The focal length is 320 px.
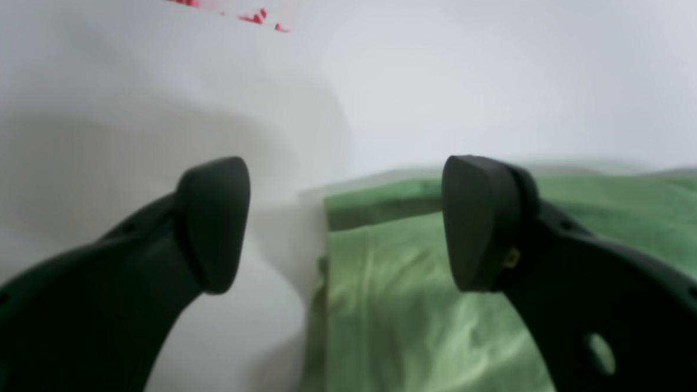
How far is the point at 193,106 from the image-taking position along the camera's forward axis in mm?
163

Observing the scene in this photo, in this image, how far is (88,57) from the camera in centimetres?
15.9

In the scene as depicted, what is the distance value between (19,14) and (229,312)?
0.594 ft

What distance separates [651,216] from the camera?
17.6 centimetres

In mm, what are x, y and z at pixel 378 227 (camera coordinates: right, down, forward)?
(16, 17, 165)

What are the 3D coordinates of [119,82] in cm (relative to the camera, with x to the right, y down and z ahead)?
(-11.4, -5.7, 16.0)

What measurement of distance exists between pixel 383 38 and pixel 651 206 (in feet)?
0.593

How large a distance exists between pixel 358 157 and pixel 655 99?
0.603 ft

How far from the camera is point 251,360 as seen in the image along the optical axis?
15.5 centimetres

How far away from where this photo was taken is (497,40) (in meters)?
0.180

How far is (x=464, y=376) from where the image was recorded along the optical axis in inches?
6.27

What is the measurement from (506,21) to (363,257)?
158 millimetres

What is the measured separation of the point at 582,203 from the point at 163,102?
0.754 ft

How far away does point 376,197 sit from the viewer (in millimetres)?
167

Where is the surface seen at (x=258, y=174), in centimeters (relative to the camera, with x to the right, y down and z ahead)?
(-4.6, -1.1, 16.3)

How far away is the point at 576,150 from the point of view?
0.178 metres

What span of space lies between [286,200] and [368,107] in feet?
0.217

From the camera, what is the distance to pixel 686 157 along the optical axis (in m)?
0.183
